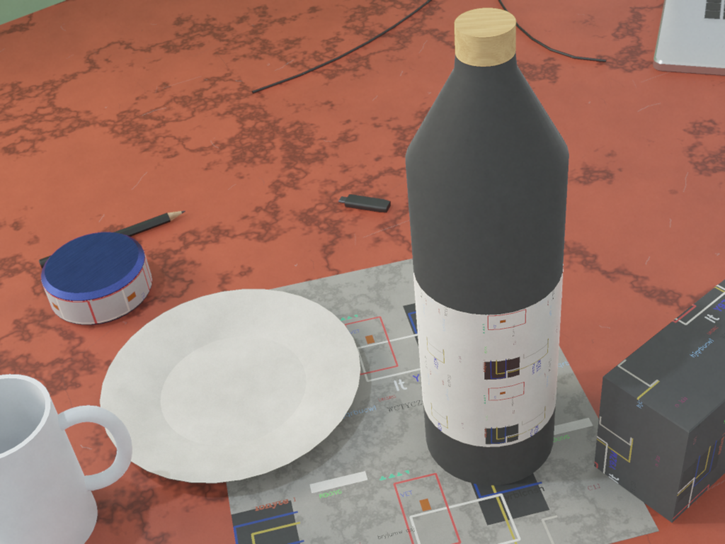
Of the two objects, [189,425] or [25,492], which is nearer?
[25,492]

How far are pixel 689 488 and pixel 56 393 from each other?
45.8cm

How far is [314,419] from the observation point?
70.4 cm

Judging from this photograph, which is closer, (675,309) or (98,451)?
(98,451)

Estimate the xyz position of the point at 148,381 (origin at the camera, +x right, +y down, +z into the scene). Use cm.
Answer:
(-16.0, 8.2, 75.2)

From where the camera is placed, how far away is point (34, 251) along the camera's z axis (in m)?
0.899

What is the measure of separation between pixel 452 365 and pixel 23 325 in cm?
40.2

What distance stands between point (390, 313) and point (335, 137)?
262mm

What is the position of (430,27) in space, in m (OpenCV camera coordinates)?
(0.078, -0.279, 1.149)

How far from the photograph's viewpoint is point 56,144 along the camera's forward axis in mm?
1031

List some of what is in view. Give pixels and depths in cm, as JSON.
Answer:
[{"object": "plug", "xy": [365, 203], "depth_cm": 89.8}, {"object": "bottle", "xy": [488, 259], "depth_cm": 53.6}]

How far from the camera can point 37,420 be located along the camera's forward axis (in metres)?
0.650

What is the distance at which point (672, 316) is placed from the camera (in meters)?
0.766

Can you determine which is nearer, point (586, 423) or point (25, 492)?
point (25, 492)

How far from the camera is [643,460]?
620mm

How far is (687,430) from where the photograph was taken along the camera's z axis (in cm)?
57.3

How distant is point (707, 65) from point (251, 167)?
1.538 feet

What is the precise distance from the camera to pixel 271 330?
78.4cm
